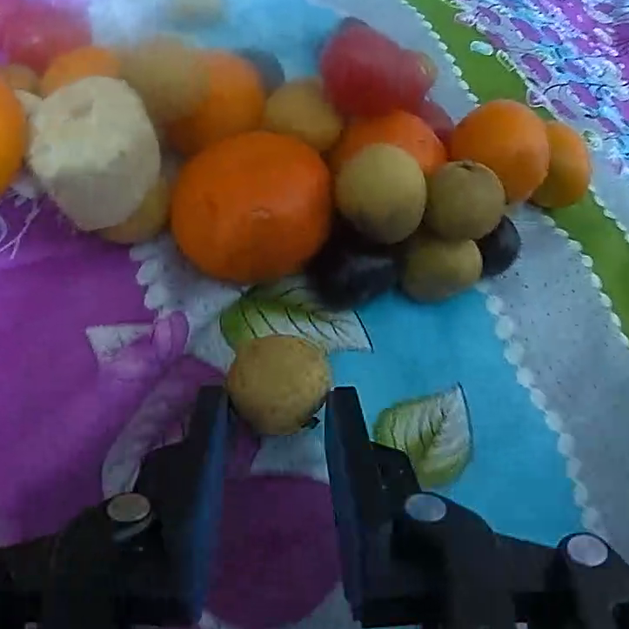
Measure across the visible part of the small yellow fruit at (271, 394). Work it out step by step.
Physical span ≈ 2.4 cm
Opposite edges: (254, 430), (299, 336)
Apparent span = sqrt((299 - 254)^2 + (430 - 336)^2) = 104 px
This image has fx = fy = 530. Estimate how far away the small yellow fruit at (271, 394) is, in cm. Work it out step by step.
Depth = focal length * physical span / apparent span = 530 * 2.4 / 104 = 12.2 cm
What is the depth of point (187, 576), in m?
0.068
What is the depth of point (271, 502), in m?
0.120
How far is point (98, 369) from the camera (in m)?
0.127
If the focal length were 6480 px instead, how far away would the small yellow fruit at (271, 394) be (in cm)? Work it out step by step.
Depth = focal length * physical span / apparent span = 6480 * 2.4 / 104 = 149.5 cm
